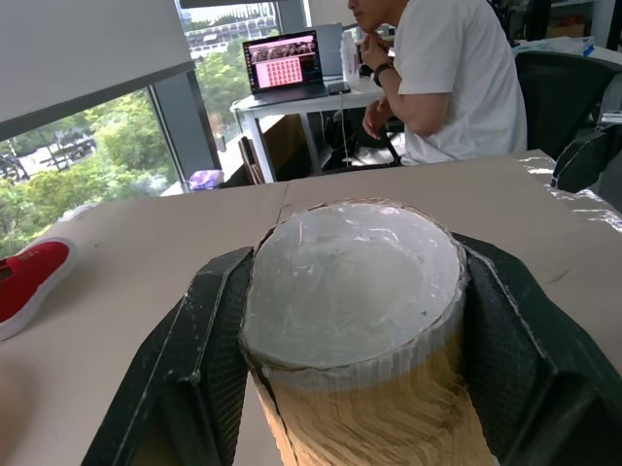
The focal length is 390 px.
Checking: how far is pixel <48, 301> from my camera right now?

around 0.440 m

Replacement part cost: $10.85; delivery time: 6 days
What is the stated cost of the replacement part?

$10.85

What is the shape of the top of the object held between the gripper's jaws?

Roughly circular

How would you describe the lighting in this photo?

The scene is lit by daylight coming through the windows.

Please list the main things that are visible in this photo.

A gripped cylindrical object, a table, a red and white shoe, a person, a laptop, a desk, a chair, windows and trees

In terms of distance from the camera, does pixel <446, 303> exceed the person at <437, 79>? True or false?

false

